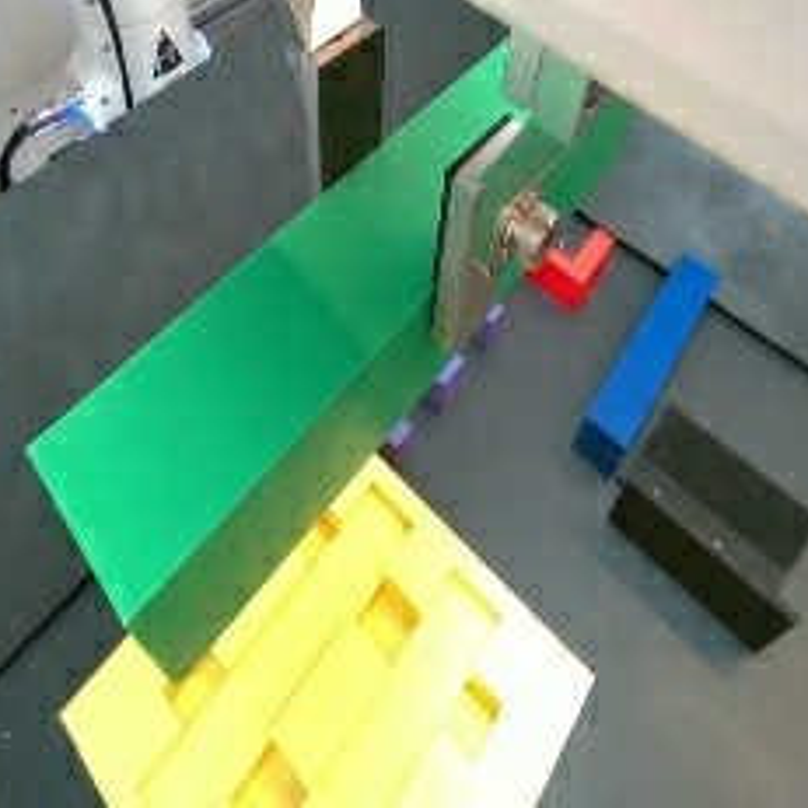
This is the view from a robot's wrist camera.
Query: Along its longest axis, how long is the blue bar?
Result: 200 millimetres.
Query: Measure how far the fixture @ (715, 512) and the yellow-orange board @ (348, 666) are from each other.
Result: About 313 millimetres.
